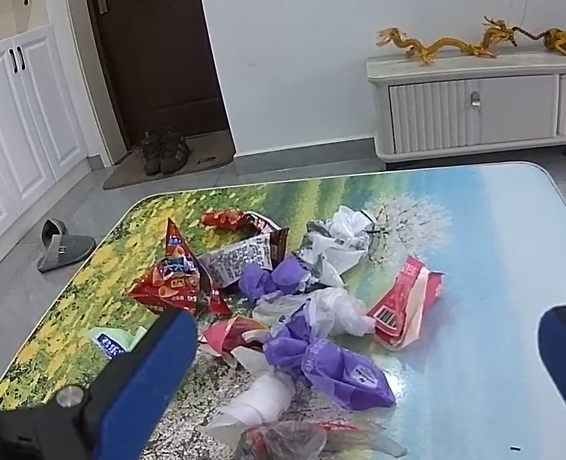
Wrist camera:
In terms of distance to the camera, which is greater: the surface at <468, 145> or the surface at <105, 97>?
The surface at <105, 97>
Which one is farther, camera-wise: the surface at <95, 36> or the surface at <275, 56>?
The surface at <95, 36>
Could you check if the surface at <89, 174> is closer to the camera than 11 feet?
Yes
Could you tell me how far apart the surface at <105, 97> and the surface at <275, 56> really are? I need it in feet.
4 feet
